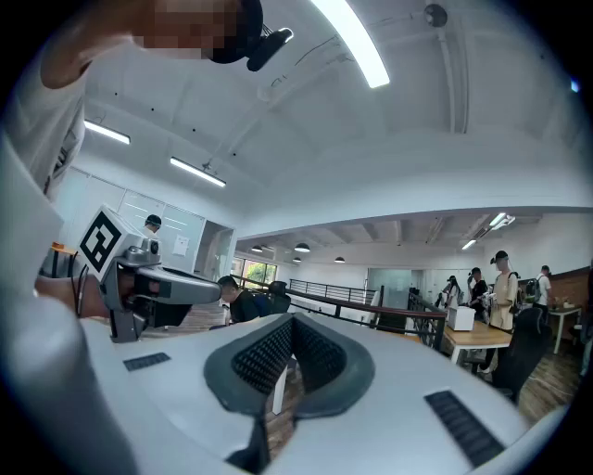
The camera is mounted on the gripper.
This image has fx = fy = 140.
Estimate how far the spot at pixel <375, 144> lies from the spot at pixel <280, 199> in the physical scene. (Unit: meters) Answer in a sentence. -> The 3D distance between the spot at pixel <280, 199> and the spot at pixel <375, 144> comes to 2.26 m.
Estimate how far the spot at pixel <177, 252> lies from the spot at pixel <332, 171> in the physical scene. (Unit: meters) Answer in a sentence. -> The 3D distance between the spot at pixel <332, 171> and the spot at pixel <177, 252> comes to 3.93 m.
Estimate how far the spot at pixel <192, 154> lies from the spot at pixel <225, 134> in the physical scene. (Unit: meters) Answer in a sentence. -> The 3D distance between the spot at pixel <225, 134> and the spot at pixel <192, 154> comes to 1.16 m.
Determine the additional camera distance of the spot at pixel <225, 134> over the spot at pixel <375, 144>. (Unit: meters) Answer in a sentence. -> Along the optical axis, the spot at pixel <225, 134> is offset behind the spot at pixel <375, 144> by 0.33 m.
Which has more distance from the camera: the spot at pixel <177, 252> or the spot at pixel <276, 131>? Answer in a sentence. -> Of the spot at pixel <276, 131> and the spot at pixel <177, 252>, the one farther from the camera is the spot at pixel <177, 252>.
